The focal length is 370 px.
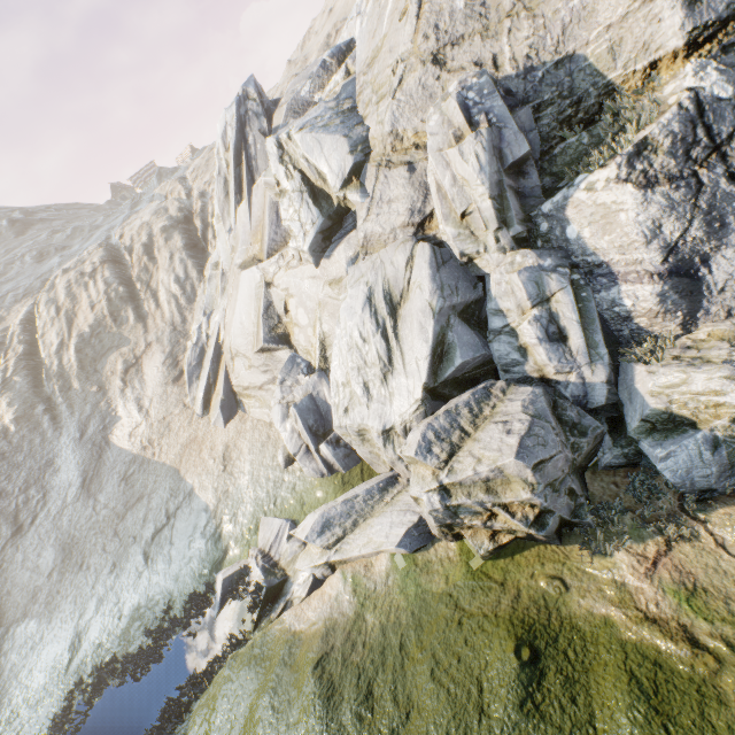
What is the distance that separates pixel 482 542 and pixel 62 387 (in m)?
30.5

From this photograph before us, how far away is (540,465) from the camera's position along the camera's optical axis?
634cm

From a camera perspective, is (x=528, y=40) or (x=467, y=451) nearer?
(x=467, y=451)

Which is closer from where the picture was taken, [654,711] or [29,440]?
[654,711]

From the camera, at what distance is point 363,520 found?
10.5 metres

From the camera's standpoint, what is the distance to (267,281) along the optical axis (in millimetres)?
16688

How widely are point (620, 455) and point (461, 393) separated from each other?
360 cm

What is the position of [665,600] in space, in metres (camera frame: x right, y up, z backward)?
(4.50, -3.51, -5.55)

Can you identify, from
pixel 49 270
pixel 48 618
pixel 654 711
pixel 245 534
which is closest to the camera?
pixel 654 711

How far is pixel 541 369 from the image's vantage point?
27.4 feet

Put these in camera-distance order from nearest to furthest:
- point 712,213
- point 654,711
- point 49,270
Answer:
point 654,711, point 712,213, point 49,270

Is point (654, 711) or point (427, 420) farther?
point (427, 420)

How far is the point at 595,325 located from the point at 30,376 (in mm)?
36818

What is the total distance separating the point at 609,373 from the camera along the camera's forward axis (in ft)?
24.9

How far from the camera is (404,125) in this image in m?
10.9

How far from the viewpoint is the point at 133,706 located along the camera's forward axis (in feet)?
37.5

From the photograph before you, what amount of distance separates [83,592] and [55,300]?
2750 cm

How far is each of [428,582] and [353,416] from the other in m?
4.67

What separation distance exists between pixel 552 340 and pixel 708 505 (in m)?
3.82

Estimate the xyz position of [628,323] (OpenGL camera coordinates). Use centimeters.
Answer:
(543, 92, -764)

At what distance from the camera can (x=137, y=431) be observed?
2222cm

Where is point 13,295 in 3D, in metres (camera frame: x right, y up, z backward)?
(-38.83, 7.87, -40.28)

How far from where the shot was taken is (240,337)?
60.2ft
